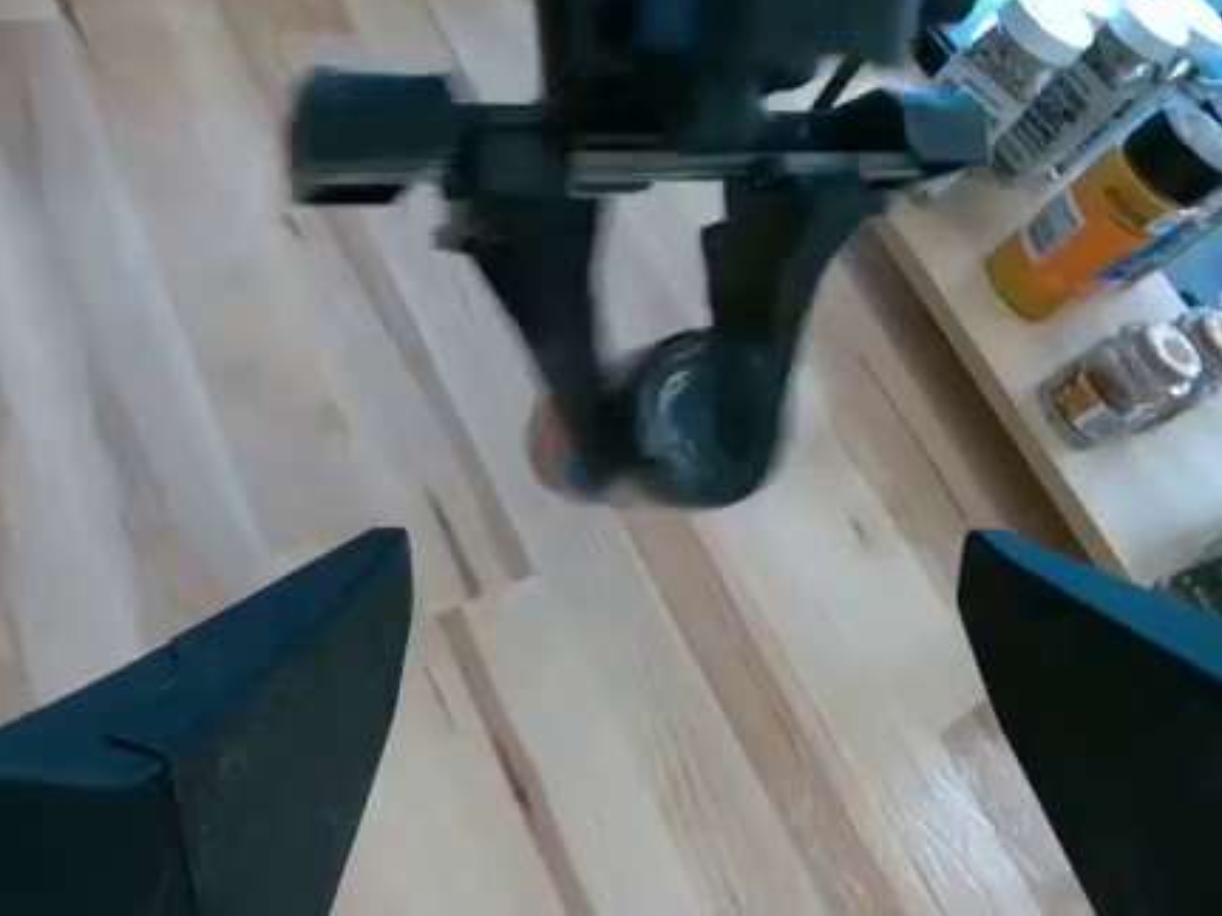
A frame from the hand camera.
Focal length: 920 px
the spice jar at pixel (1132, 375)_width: 39mm
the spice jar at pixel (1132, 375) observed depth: 405mm
